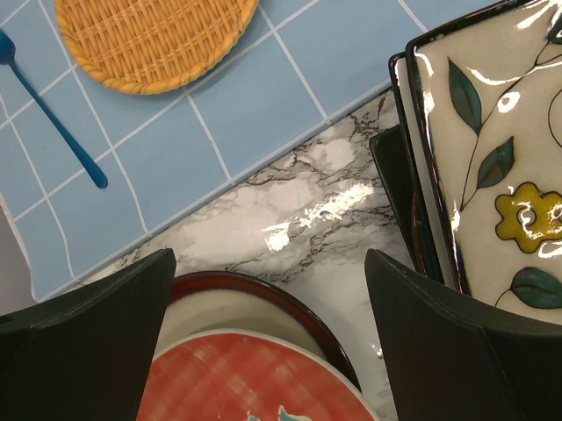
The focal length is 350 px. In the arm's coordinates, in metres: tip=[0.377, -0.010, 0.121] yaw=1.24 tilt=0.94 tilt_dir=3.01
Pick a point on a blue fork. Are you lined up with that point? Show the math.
Blue fork: pixel (98, 177)
Going straight down, the gripper lands at: (313, 245)
Error right in the image ≈ -0.185 m
Error up in the image ≈ 0.057 m
Image right, in the arm's axes = (cos(yaw), sin(yaw)) = (cos(1.24), sin(1.24)) = (0.325, 0.946)
Image up, in the arm's axes = (-sin(yaw), cos(yaw)) = (-0.946, 0.325)
Move = error right × image right + error up × image up = -0.185 × (0.325, 0.946) + 0.057 × (-0.946, 0.325) = (-0.114, -0.156) m
Target = tip + move = (0.377, -0.010) + (-0.114, -0.156) = (0.263, -0.166) m
Length of the move = √((-0.114)² + (-0.156)²) = 0.193 m
Lined up (within 0.02 m)? 0.193 ≥ 0.02, so no
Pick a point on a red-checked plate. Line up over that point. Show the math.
Red-checked plate: pixel (217, 374)
Going straight down, the gripper lands at: (313, 245)
Error right in the image ≈ -0.065 m
Error up in the image ≈ -0.090 m
Image right, in the arm's axes = (cos(yaw), sin(yaw)) = (cos(1.24), sin(1.24)) = (0.325, 0.946)
Image up, in the arm's axes = (-sin(yaw), cos(yaw)) = (-0.946, 0.325)
Move = error right × image right + error up × image up = -0.065 × (0.325, 0.946) + (-0.090) × (-0.946, 0.325) = (0.064, -0.091) m
Target = tip + move = (0.377, -0.010) + (0.064, -0.091) = (0.441, -0.101) m
Length of the move = √(0.064² + (-0.091)²) = 0.111 m
Already lined up (within 0.02 m)? 0.111 ≥ 0.02, so no
